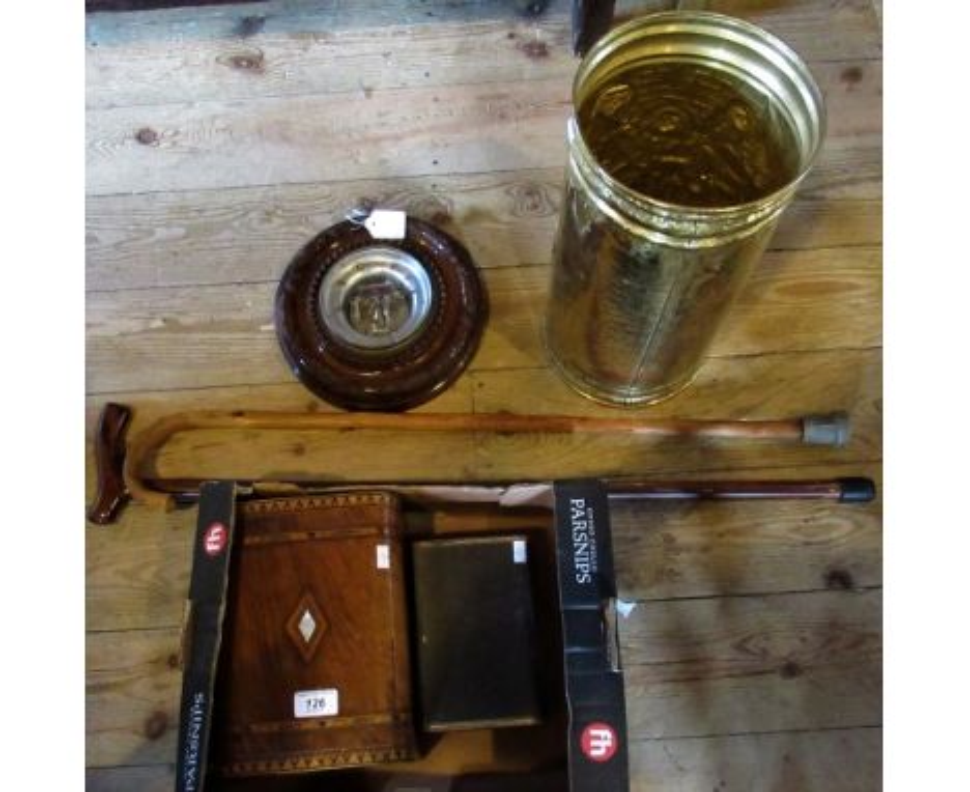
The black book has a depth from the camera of 1.42 meters.
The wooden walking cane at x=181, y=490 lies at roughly 1.50 meters from the camera.
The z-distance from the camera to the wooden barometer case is 1.59 meters.
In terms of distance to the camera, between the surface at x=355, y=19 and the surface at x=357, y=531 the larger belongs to the surface at x=355, y=19.
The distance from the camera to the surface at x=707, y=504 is 1.53 meters.
